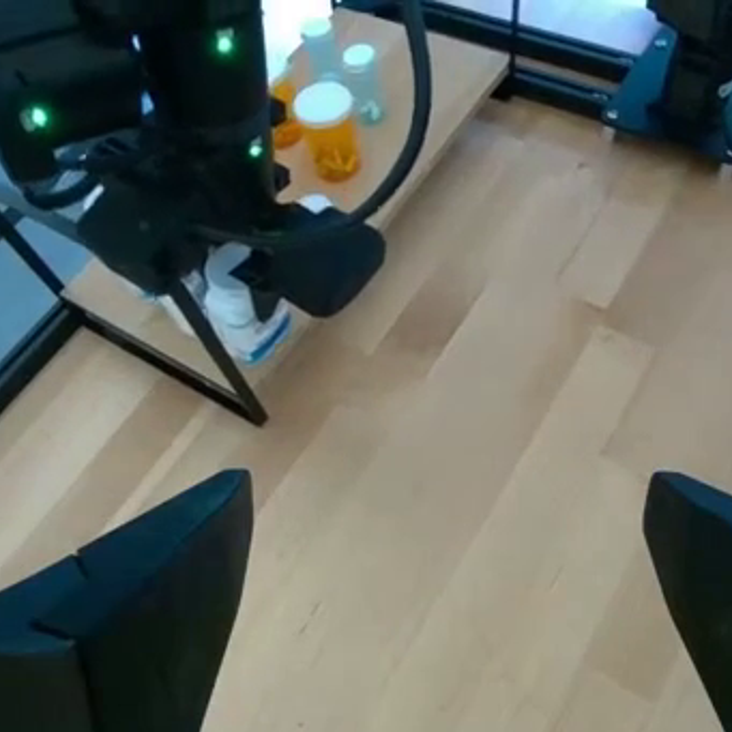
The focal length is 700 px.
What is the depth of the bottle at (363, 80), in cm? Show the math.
Actual size ≈ 6.1 cm
Edge pixels: (356, 47), (372, 122)
Apparent size = √((372 - 356)² + (122 - 47)²) = 77 px
Distance from the camera = focal length × actual size / apparent size = 700 × 6.1 / 77 = 55.5 cm
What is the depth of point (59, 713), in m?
0.058
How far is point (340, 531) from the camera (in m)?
0.485
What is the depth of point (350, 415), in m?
0.528
